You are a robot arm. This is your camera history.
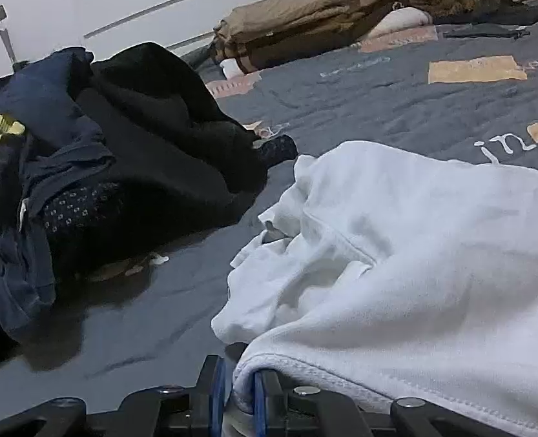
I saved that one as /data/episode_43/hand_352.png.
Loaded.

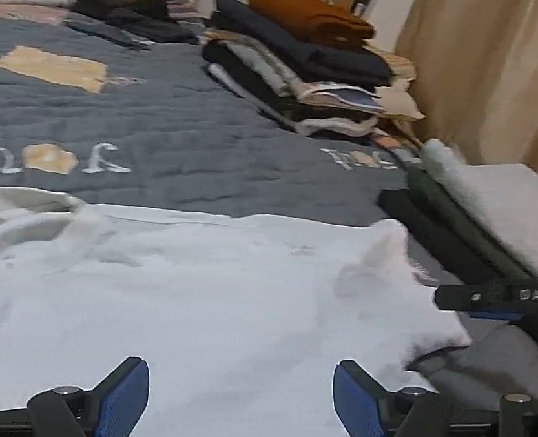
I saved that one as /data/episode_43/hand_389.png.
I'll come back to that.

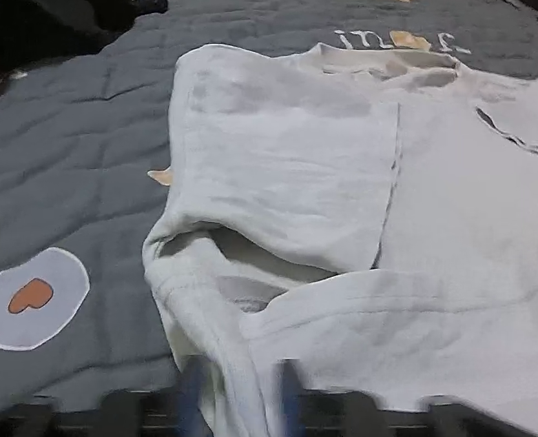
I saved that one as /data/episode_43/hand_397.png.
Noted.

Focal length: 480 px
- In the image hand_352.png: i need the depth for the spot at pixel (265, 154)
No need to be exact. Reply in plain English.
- The depth is 67cm.
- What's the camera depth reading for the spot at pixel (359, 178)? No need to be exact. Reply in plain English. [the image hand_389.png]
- Its depth is about 75cm.
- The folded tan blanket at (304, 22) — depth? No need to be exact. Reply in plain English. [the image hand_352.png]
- I'd estimate 140cm.
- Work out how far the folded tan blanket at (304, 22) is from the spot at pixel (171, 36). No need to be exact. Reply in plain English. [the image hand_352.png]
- 55cm
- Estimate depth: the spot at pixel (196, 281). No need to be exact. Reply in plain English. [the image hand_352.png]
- 46cm from the camera.
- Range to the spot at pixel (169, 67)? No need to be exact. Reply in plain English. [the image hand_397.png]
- Around 48cm.
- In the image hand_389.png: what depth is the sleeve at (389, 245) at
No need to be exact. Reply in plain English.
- It's about 52cm away.
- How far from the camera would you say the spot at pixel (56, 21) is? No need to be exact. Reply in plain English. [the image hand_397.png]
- I'd say 47cm.
